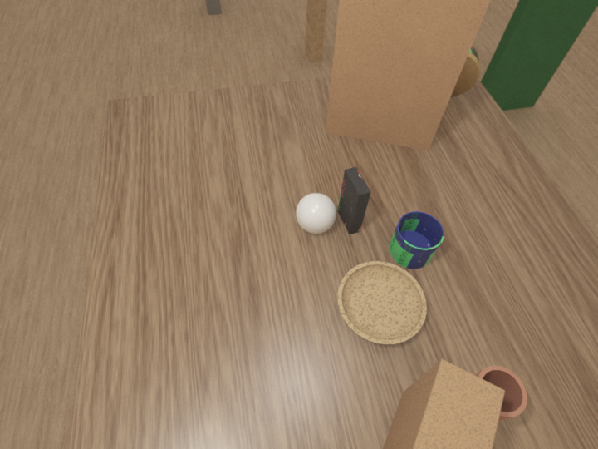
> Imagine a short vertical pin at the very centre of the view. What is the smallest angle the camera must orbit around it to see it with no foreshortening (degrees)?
55°.
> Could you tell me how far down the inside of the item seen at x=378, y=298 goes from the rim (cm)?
1.4 cm.
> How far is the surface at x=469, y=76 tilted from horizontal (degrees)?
90°.
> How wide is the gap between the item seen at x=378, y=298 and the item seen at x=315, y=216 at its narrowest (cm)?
5.8 cm.
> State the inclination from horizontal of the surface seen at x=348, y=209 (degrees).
90°.
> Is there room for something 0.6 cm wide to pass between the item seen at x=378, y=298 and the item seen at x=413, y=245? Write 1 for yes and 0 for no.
1
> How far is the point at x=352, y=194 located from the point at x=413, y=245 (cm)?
10.4 cm.
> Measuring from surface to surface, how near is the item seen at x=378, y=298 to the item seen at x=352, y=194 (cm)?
5.0 cm.
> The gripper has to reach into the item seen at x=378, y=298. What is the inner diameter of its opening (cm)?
8.8 cm.
